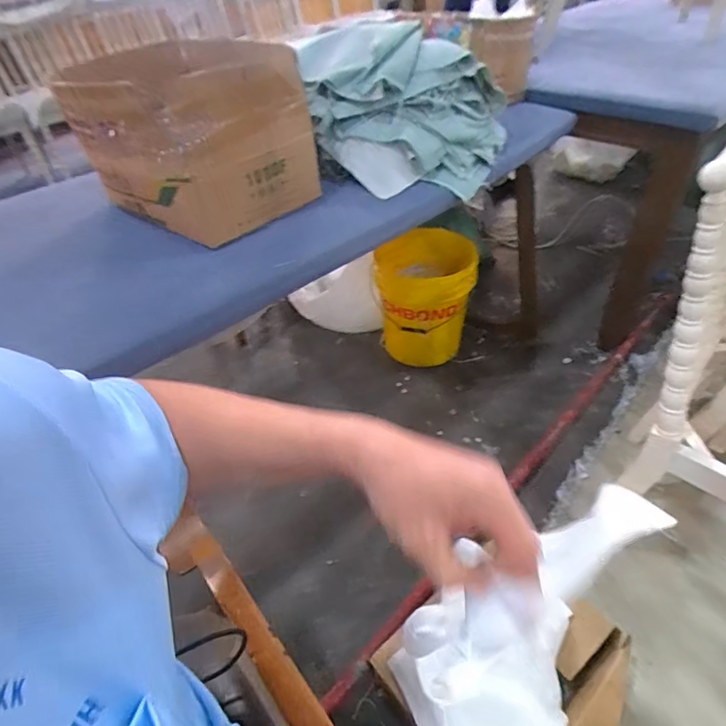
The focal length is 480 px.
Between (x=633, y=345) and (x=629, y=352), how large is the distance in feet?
0.106

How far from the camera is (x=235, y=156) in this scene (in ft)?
2.482

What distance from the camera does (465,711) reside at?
0.719 meters

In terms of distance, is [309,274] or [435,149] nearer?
[309,274]

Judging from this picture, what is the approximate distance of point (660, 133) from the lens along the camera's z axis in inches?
51.95

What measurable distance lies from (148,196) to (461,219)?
129.4 centimetres

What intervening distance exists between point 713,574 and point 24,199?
1827mm

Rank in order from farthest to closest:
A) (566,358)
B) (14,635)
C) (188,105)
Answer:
1. (566,358)
2. (188,105)
3. (14,635)

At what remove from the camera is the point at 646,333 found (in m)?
1.614

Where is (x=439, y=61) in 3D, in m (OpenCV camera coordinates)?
(0.155, -0.615, 0.977)

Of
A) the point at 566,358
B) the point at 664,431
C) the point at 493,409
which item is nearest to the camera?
the point at 664,431

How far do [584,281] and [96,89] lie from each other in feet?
6.405

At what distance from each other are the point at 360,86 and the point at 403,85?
0.348 feet

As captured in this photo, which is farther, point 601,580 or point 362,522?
point 362,522

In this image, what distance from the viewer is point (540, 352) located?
5.428 feet

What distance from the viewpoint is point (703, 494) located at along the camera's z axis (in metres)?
1.207

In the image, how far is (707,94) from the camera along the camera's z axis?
5.179ft

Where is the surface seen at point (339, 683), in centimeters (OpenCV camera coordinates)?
(-4.6, 62.0, 92.7)

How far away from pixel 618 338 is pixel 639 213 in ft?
1.351

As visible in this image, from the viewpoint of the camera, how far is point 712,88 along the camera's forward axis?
5.140 feet

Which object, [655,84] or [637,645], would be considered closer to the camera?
[637,645]

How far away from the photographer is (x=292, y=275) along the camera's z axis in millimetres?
796

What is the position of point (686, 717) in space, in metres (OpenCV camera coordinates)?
(0.605, 0.663, 0.894)
